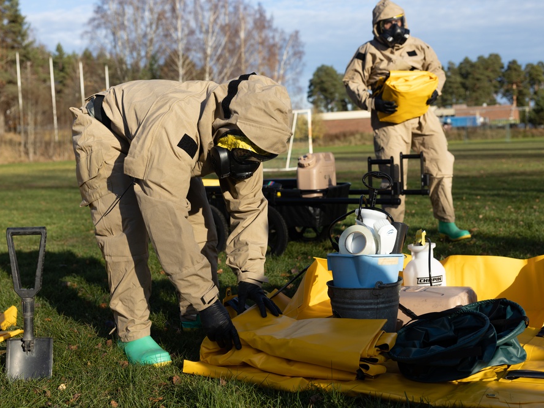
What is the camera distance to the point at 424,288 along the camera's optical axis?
3814mm

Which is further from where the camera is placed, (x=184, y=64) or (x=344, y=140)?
(x=344, y=140)

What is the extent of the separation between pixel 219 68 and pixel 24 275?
115 feet

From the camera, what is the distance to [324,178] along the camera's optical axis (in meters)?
6.44

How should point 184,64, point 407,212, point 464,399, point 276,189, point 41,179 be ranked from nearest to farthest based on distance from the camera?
point 464,399 → point 276,189 → point 407,212 → point 41,179 → point 184,64

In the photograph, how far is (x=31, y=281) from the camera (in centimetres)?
571

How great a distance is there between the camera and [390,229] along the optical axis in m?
3.43

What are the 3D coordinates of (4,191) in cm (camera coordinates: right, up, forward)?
(-758, 35, 1688)

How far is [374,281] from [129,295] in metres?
1.45

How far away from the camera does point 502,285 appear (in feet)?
13.4

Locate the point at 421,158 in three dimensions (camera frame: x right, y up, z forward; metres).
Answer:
(1.58, 0.49, 6.31)

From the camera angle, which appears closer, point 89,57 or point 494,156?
point 494,156

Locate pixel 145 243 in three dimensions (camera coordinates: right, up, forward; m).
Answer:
(-0.77, -0.24, 3.66)

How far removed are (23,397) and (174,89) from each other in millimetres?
1793

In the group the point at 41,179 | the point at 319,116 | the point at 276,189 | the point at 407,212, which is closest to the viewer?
the point at 276,189

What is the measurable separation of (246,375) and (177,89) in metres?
1.60

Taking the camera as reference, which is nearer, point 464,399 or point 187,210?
point 464,399

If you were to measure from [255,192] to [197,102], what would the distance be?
0.75 meters

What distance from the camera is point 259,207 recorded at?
375 centimetres

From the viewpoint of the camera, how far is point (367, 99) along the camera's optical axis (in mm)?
6562

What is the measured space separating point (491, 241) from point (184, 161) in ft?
15.0

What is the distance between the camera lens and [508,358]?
9.37 ft

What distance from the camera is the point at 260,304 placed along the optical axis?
3.48 m
